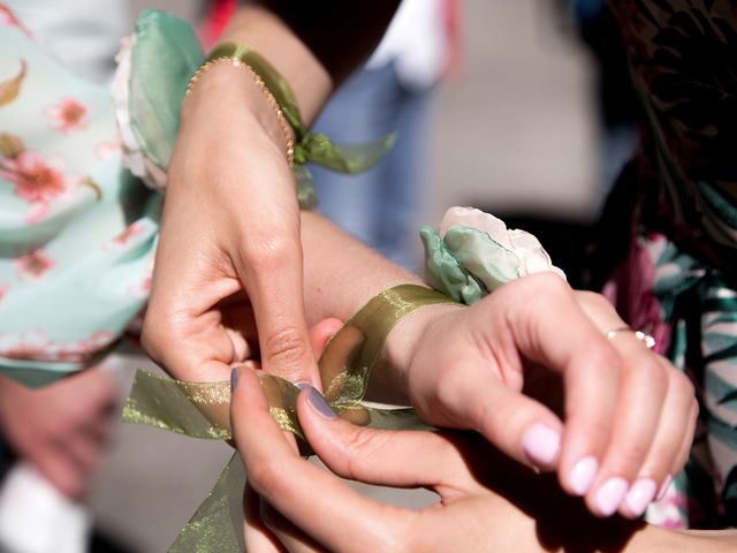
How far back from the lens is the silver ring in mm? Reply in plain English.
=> I'd estimate 591 millimeters.
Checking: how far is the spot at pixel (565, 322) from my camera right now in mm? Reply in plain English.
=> The depth is 569 millimeters.
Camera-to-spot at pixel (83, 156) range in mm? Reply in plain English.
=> Depth: 820 millimeters.
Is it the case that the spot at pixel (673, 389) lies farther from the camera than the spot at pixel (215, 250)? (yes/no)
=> no
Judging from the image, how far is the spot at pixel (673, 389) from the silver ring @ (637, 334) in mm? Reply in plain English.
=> That's roughly 28 millimeters.
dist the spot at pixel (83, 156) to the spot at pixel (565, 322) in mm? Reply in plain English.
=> About 348 millimeters.
